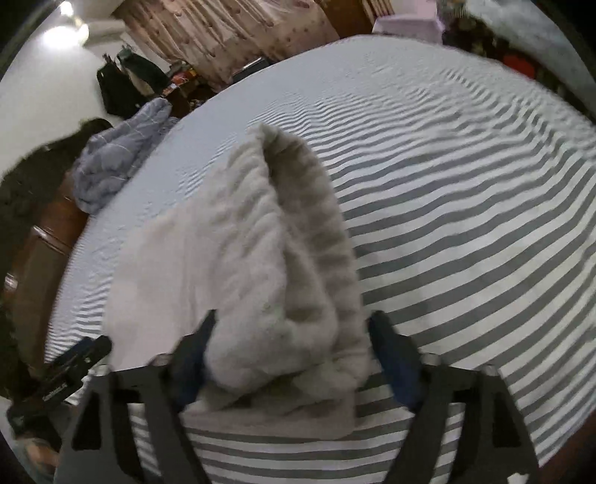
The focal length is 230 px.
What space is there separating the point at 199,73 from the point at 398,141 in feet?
11.032

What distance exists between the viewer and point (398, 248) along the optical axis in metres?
0.147

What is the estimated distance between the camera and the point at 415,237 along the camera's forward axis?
14.5cm

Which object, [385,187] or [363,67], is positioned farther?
[363,67]

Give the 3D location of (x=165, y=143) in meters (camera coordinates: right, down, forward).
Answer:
(-0.568, -0.474, 0.797)

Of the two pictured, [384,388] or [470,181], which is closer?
[384,388]

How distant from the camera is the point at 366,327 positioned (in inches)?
3.79

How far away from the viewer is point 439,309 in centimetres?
11.5

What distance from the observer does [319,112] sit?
30.6cm

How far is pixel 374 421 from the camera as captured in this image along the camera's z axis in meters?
0.099

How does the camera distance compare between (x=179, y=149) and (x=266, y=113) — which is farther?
(x=179, y=149)

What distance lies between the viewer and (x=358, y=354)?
9.2 centimetres

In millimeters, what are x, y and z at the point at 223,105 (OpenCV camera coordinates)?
(-271, -550, 692)

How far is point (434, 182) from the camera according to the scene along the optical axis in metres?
0.158

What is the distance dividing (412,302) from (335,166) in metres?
0.155

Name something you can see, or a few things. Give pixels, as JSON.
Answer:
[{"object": "dark wooden headboard", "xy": [37, 238]}]

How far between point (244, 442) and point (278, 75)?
3.124 feet

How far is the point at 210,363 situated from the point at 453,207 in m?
0.181
